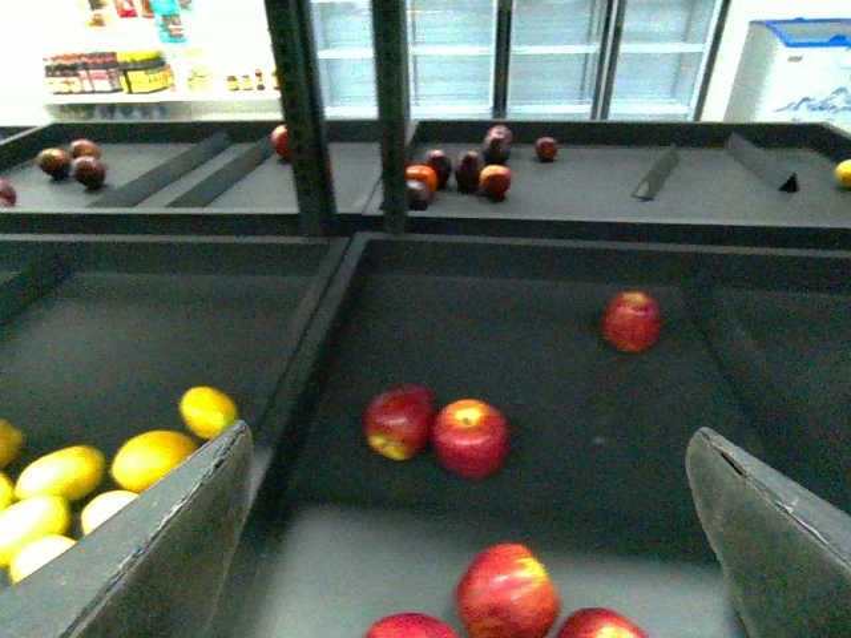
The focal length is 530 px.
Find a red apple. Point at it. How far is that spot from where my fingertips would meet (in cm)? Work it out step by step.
Where the fingertips would meet: at (467, 444), depth ~ 10.0 cm
Red apple: at (509, 578), depth ~ 43.2 cm
Forward = object depth - fingertip depth = 43.2 - 10.0 = 33.2 cm
Right of the fingertips ~ 6.1 cm
Down from the fingertips ~ 18.6 cm
Straight-line distance = sqrt(forward**2 + right**2 + down**2) = sqrt(33.2**2 + 6.1**2 + 18.6**2) = 38.5 cm
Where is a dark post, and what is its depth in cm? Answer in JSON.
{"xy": [290, 25], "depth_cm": 77.8}
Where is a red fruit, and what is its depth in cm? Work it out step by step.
Position in the image: (471, 431)
Opposite edges: (470, 400), (470, 479)
Size in the image = 479 - 400 = 79 px
Actual size ~ 8.6 cm
Depth = focal length * actual size / size in the image = 530 * 8.6 / 79 = 57.7 cm
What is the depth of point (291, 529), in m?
0.547
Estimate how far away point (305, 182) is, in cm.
91.6
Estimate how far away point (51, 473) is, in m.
0.556
